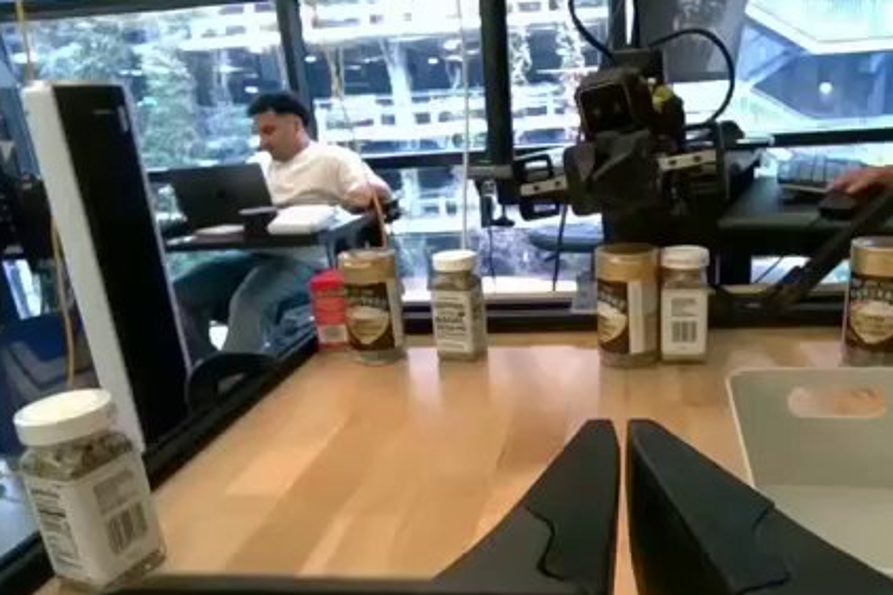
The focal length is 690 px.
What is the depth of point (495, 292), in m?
0.851
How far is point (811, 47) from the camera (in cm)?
311.8
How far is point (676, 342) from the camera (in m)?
0.641
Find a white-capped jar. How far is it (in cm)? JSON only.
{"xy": [81, 465], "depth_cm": 34.8}
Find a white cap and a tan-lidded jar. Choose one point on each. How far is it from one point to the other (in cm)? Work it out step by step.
White cap: at (68, 416), depth: about 34.5 cm
Tan-lidded jar: at (625, 260), depth: about 61.6 cm
Difference across the image: about 33.6 cm
Depth difference = 61.6 - 34.5 = 27.1 cm
Straight-line distance = sqrt(difference across the image^2 + depth difference^2) = sqrt(33.6^2 + 27.1^2) = 43.2 cm
